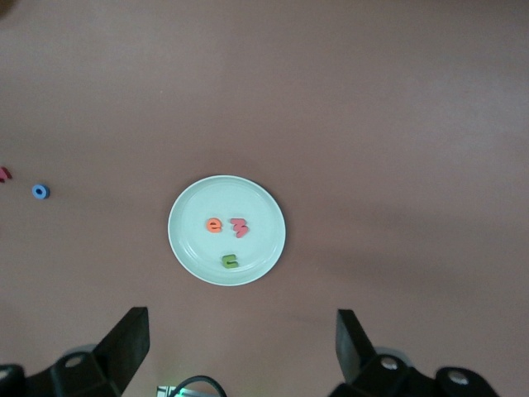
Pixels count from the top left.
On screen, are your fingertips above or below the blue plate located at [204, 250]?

Below

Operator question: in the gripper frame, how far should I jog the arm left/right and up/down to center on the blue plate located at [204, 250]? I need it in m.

Left: 0.096 m, then down: 0.077 m

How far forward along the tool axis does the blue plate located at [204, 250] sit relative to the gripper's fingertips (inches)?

Approximately 15.9 in

